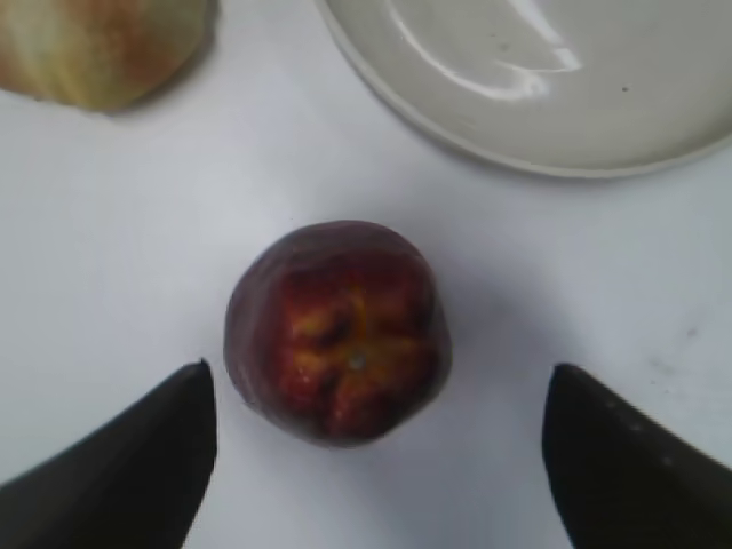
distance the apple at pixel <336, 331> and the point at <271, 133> 9.6 cm
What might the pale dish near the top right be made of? It seems to be made of glossy ceramic or smooth plastic.
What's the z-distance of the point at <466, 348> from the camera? 20.9 cm
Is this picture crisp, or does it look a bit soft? It looks rather soft and slightly blurry, with little fine detail.
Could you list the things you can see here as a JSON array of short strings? ["dark red round fruit", "yellowish-red fruit, partly in view", "pale grey plate or shallow dish", "white surface", "two black gripper fingers"]
